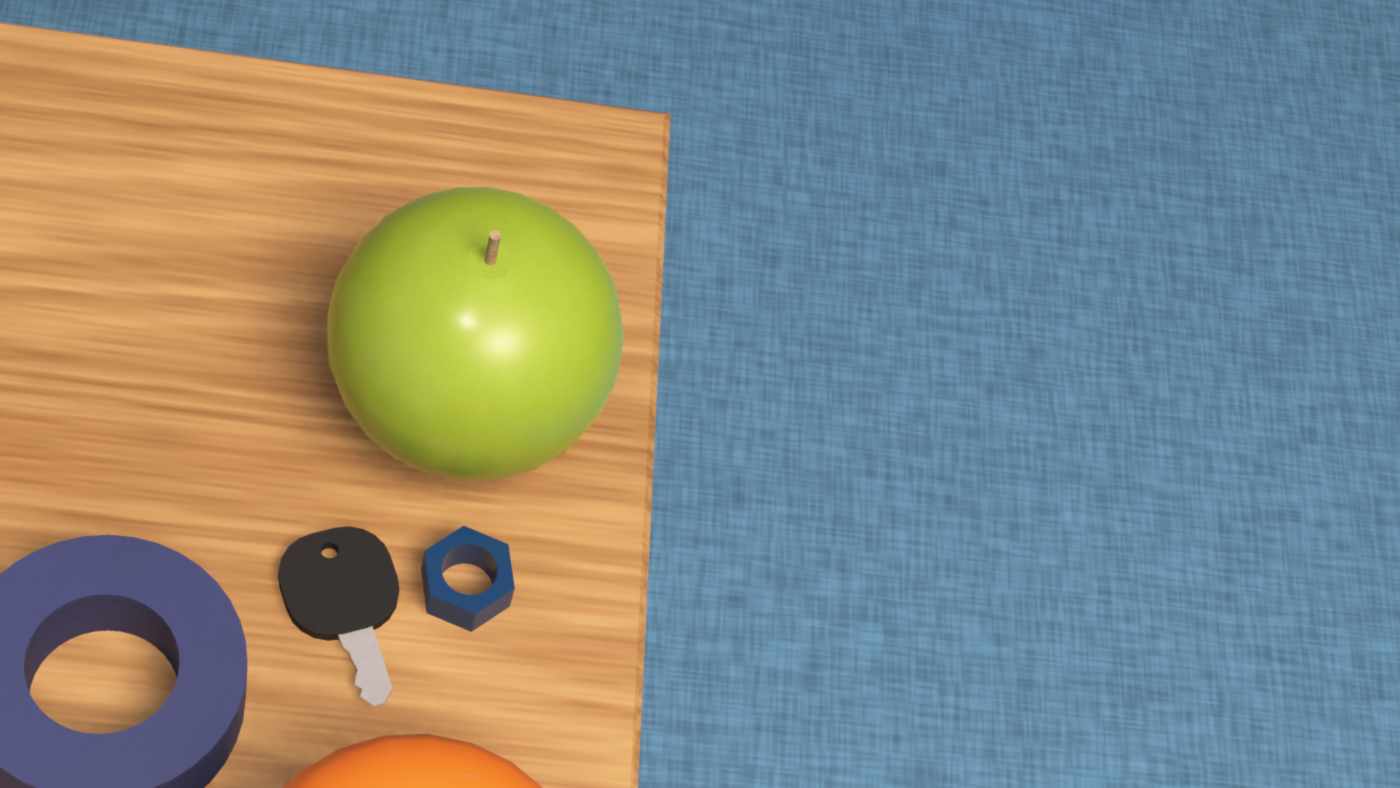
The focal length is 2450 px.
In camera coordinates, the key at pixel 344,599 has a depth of 21.7 inches.
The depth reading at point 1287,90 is 73.5 inches.
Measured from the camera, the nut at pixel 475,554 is 22.1 inches away.
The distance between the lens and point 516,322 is 20.9 inches.
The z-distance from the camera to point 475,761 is 18.9 inches.
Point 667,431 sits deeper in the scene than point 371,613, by 42.0 inches.
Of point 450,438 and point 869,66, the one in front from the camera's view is point 450,438.
